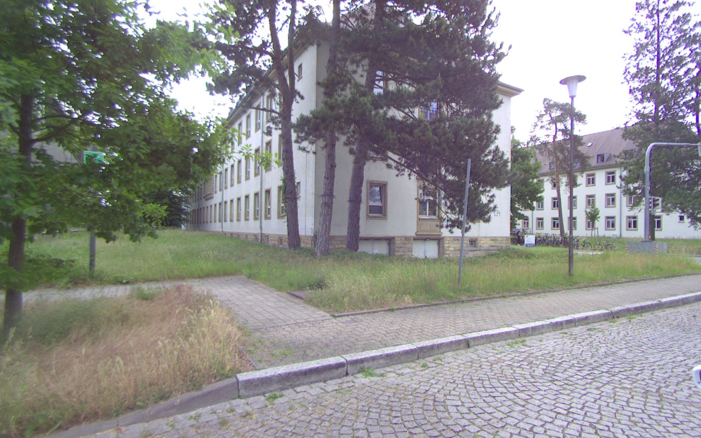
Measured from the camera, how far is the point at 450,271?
820 centimetres

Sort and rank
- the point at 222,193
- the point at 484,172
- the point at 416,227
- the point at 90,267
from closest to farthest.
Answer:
the point at 90,267, the point at 484,172, the point at 416,227, the point at 222,193

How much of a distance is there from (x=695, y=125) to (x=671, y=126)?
8.21 ft

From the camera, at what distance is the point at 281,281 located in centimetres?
844

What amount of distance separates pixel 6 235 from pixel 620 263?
15337 mm

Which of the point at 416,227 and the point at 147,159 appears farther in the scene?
the point at 416,227

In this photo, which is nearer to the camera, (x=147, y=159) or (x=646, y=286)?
(x=147, y=159)

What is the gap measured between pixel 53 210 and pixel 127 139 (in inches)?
44.6

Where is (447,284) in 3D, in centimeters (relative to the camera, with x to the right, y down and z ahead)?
(213, 137, 802)

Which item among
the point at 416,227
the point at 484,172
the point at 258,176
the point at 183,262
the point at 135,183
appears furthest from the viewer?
the point at 258,176

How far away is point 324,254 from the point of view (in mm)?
13623

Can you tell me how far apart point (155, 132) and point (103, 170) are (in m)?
0.92

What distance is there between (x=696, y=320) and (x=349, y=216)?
12.4 metres

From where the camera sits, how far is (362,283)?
7585 millimetres

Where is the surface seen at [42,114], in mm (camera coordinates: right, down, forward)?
(-4925, -1602, 5937)

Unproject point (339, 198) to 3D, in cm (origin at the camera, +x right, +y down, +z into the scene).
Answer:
(-60, -111, 2110)

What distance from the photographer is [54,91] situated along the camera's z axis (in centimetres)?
396

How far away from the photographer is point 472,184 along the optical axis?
1576 centimetres

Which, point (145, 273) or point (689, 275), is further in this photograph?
point (689, 275)

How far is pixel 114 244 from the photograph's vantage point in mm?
13991

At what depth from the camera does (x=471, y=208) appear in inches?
620

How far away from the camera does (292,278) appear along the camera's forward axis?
8358 mm

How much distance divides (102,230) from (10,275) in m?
1.71
